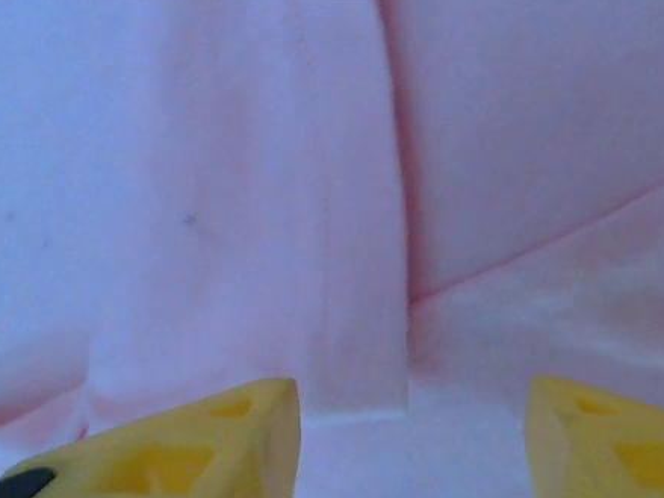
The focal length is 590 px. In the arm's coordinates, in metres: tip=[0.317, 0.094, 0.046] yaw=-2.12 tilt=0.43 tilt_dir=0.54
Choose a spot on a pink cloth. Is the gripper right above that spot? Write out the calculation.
Pink cloth: at (610, 34)
Going straight down, the gripper lands at: (468, 319)
Gap right in the image ~ 0.024 m
Gap up in the image ~ 0.057 m
Image right, in the arm's axes = (cos(yaw), sin(yaw)) = (cos(-2.12), sin(-2.12)) = (-0.522, -0.853)
Image up, in the arm's axes = (-sin(yaw), cos(yaw)) = (0.853, -0.522)
Move = gap right * image right + gap up * image up = 0.024 * (-0.522, -0.853) + 0.057 * (0.853, -0.522) = (0.036, -0.050) m
Goal = tip + move = (0.317, 0.094) + (0.036, -0.050) = (0.353, 0.044) m
Length of the move = sqrt(0.036**2 + (-0.050)**2) = 0.062 m
Lined up (within 0.02 m)? 0.062 >= 0.02, so no
